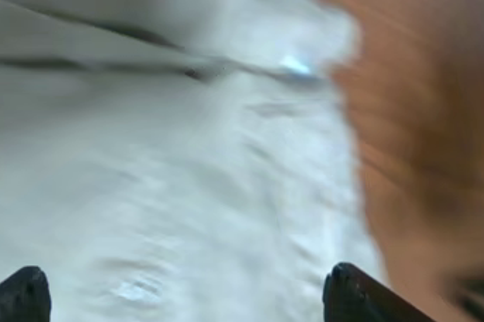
How far apart are the fingertips and the fabric at (x=69, y=124)? 14.8 cm
